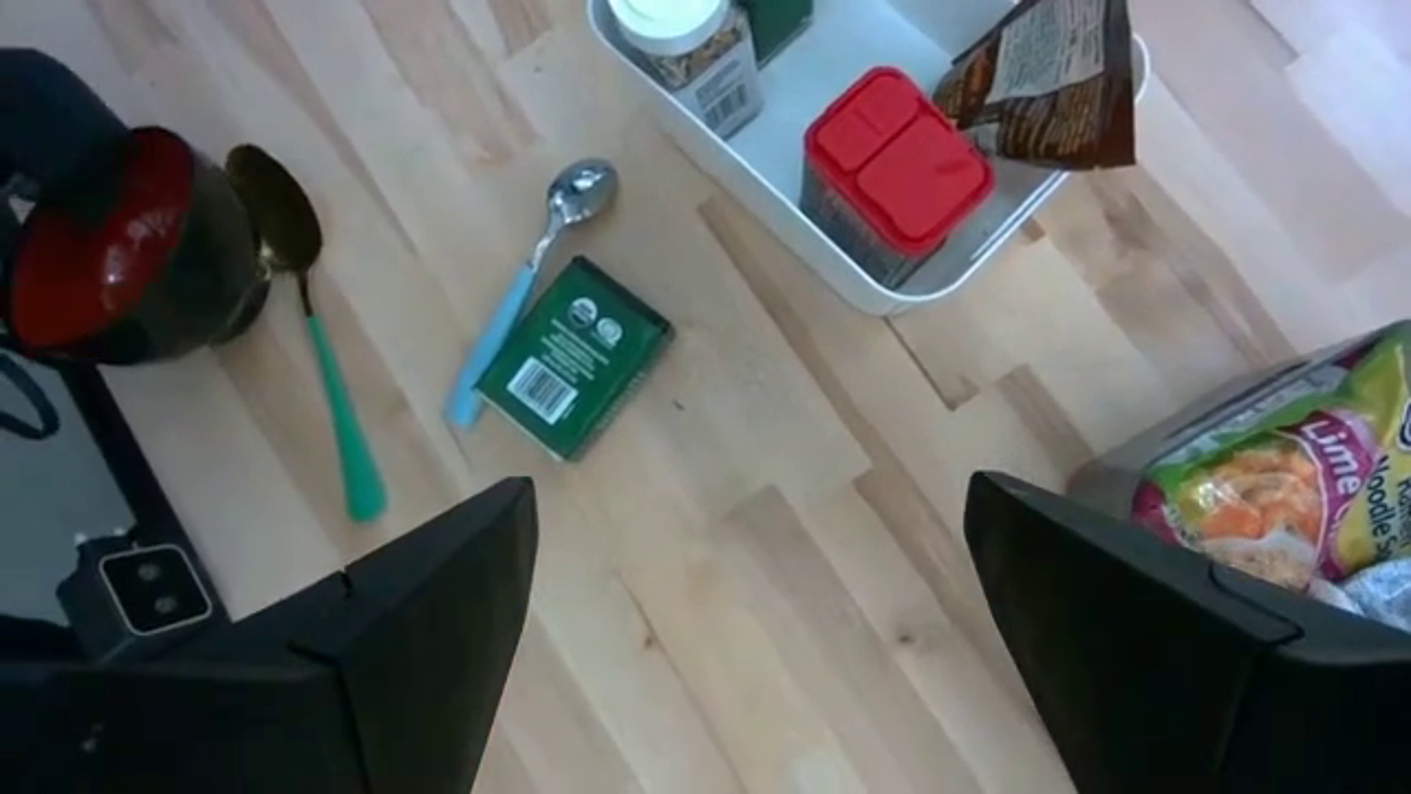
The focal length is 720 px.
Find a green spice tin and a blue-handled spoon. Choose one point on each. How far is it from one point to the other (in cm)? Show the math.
Green spice tin: at (585, 345), depth ≈ 33.1 cm
Blue-handled spoon: at (585, 184), depth ≈ 36.4 cm
Gap in the image plane ≈ 8.4 cm
Depth gap = 36.4 - 33.1 = 3.3 cm
Distance = sqrt(gap in the image plane^2 + depth gap^2) = sqrt(8.4^2 + 3.3^2) = 9.0 cm
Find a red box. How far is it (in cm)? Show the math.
Pixel: (898, 177)
Opposite edges: (824, 112), (947, 235)
Size in pixels = sqrt((947 - 824)^2 + (235 - 112)^2) = 174 px
Physical size ≈ 6.6 cm
Depth = focal length * physical size / size in pixels = 720 * 6.6 / 174 = 27.3 cm
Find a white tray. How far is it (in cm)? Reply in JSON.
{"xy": [905, 34], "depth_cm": 35.4}
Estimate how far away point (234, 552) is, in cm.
37.3
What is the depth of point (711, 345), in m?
0.354
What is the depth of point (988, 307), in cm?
34.1
